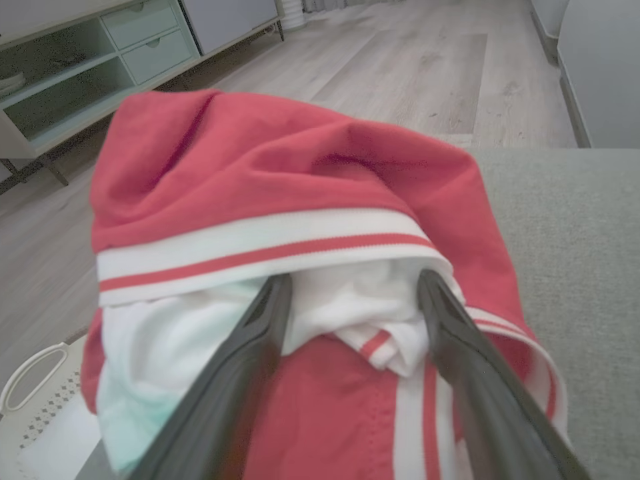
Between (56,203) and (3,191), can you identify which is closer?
(56,203)

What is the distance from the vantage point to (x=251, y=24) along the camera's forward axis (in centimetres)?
224.0

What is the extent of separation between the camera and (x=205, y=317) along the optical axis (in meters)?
0.095

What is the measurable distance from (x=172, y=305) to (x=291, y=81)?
6.244 feet

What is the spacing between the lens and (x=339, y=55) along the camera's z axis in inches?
77.98

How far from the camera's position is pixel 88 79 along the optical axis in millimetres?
1630

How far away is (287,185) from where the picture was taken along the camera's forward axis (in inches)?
3.89

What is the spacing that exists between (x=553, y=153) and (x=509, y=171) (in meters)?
0.047

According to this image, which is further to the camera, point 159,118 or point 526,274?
point 526,274

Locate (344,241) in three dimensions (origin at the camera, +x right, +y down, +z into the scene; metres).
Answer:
(0.007, 0.000, 0.094)

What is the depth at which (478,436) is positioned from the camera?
0.060 meters

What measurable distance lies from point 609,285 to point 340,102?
143.7cm

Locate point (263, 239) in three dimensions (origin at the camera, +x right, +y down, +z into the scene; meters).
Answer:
(-0.016, 0.000, 0.097)

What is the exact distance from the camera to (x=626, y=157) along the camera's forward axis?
22.9 centimetres

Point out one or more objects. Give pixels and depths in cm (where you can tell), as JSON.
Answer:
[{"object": "garment", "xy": [273, 167], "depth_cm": 10.6}, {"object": "wooden floor", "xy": [393, 74], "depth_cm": 156.5}, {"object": "pale sideboard", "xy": [61, 74], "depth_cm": 138.7}, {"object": "white perforated basket", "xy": [27, 400]}]

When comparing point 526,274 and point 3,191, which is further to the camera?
point 3,191

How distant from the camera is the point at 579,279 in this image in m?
0.159

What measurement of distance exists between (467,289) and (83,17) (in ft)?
6.117
